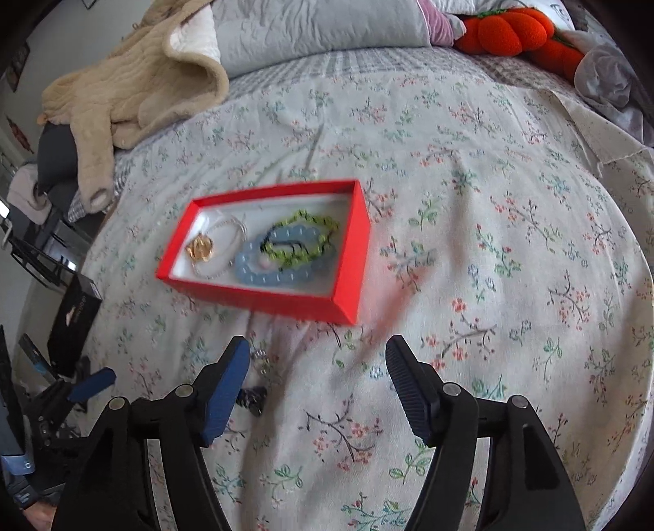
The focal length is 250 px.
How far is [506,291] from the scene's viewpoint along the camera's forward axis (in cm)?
15.7

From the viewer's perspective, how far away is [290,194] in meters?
0.199

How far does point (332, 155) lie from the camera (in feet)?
0.920

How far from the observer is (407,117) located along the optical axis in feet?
0.990

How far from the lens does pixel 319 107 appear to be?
1.118 ft

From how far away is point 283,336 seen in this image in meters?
0.195

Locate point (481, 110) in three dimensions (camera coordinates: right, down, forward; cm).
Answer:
(24.3, -24.9, 25.7)

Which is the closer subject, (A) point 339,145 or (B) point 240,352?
(B) point 240,352

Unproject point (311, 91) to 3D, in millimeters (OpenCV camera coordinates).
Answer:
(-14, -310, 341)

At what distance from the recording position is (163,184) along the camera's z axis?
40.7 cm

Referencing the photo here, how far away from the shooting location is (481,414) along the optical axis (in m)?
0.062

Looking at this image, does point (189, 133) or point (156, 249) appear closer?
point (156, 249)

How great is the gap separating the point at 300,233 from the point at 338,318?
2.65 inches

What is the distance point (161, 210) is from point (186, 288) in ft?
0.750

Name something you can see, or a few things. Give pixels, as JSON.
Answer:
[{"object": "black box", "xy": [73, 319]}, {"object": "grey pillow", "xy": [319, 29]}, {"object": "orange plush", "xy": [515, 29]}, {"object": "beige blanket", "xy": [135, 90]}, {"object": "red box", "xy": [261, 302]}]

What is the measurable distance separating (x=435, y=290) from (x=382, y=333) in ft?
0.165

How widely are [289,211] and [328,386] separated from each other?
140mm

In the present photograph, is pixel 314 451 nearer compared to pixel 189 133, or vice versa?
pixel 314 451
